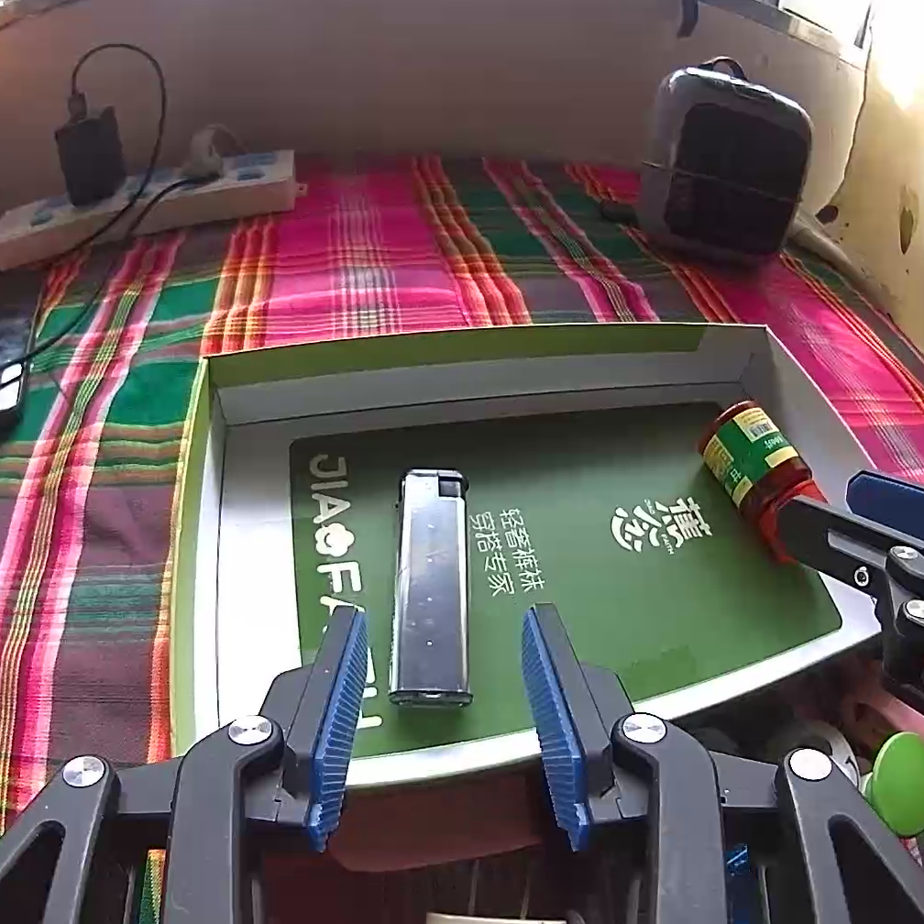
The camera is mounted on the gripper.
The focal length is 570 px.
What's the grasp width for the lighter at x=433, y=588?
2.1 cm
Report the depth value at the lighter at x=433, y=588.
16.1 cm
